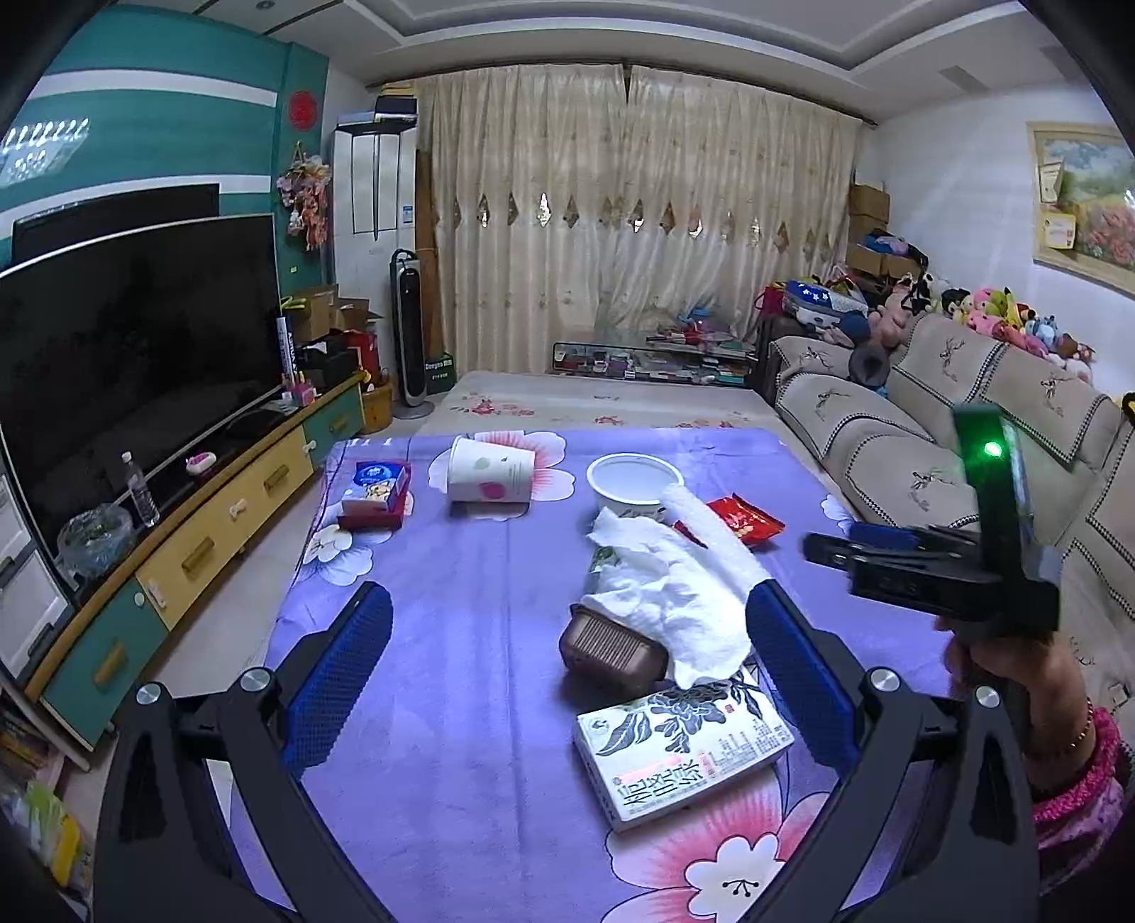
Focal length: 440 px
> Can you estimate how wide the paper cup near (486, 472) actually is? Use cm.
6.3
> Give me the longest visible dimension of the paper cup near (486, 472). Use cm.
8.9
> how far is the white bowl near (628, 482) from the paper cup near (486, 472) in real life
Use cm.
15.0
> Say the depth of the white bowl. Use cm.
46.5
